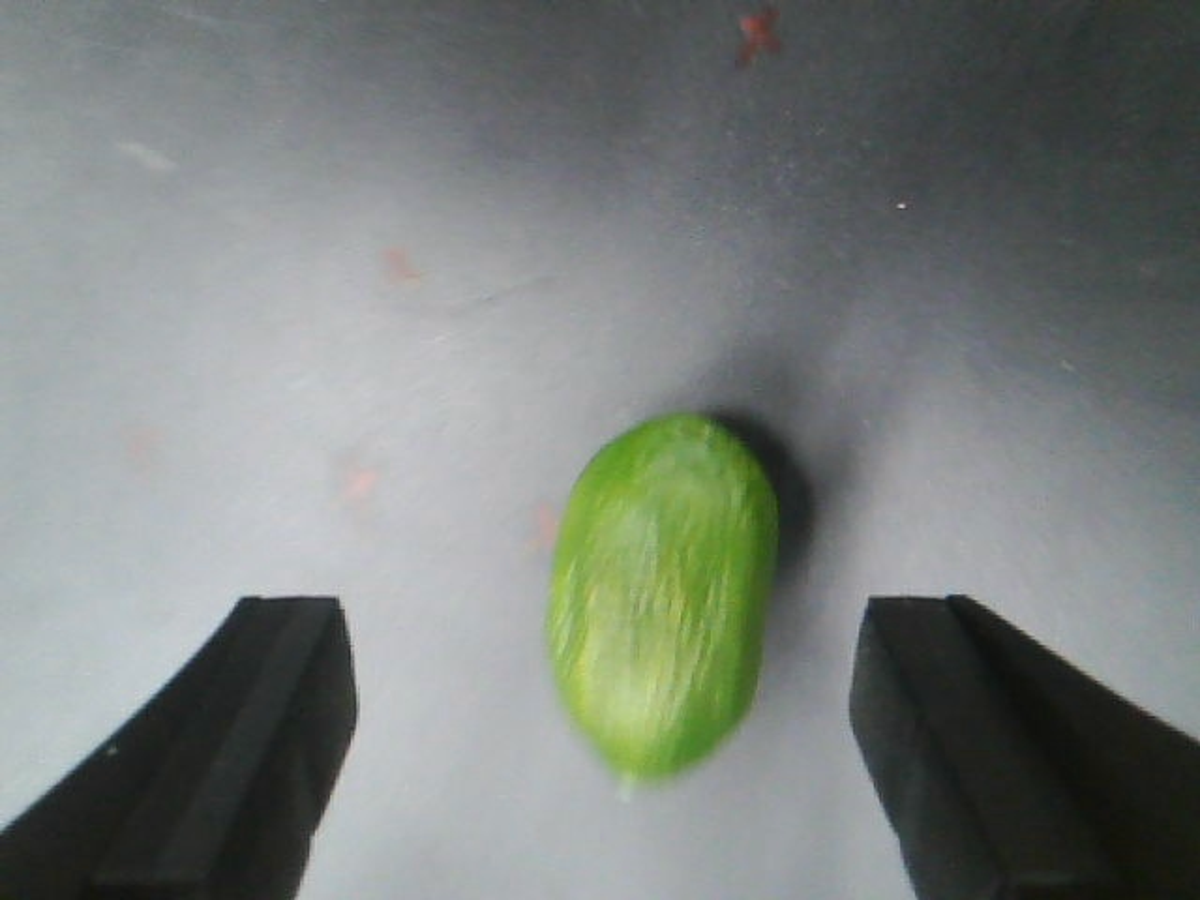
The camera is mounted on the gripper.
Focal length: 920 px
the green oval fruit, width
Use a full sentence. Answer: Side to side, the width of the green oval fruit is about 5 centimeters.
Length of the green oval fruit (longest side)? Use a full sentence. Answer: The object referred to as the green oval fruit is roughly 8 centimeters long.
